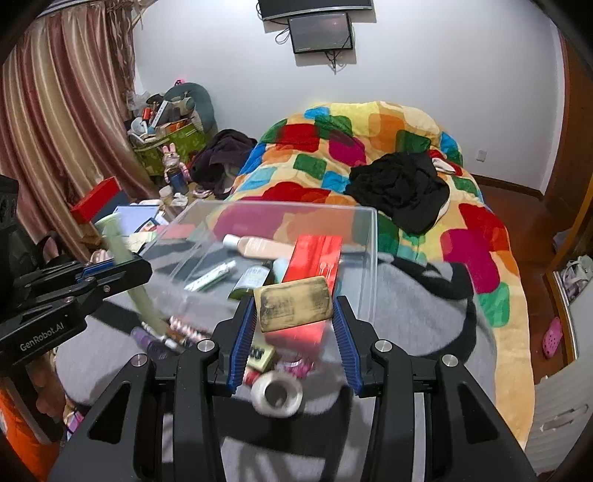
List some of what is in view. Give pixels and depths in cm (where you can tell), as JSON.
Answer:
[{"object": "green tube", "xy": [122, 252], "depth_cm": 13.1}, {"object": "clear box", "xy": [370, 237]}, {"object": "grey blanket", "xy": [407, 315], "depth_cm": 21.7}, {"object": "purple bottle", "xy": [148, 339], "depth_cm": 19.9}, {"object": "silver roll", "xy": [276, 395], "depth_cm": 17.2}, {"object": "worn gold-tan block", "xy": [294, 307], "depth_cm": 11.5}]

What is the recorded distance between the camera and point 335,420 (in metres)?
0.148

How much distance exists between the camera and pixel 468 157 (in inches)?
52.36

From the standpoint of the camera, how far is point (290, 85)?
135.3 centimetres

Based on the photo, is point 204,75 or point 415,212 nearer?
point 415,212

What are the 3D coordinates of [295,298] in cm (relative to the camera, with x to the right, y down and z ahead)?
(0.2, 2.7, 11.6)

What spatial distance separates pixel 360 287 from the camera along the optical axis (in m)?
0.258

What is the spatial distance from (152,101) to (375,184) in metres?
1.963

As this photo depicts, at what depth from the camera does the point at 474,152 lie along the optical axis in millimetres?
1281

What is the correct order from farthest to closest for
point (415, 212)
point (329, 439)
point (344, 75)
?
1. point (344, 75)
2. point (415, 212)
3. point (329, 439)

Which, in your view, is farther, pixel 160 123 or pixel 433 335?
pixel 160 123

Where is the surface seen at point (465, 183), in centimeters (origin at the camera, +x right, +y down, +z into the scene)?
(56.1, -20.1, 55.9)

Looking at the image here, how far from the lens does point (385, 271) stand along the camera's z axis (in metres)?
0.259

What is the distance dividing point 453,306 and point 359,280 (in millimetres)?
122

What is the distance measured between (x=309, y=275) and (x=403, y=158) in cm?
59.9

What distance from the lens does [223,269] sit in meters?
0.285

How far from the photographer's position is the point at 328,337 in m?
0.170

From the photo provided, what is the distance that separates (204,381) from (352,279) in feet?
0.767
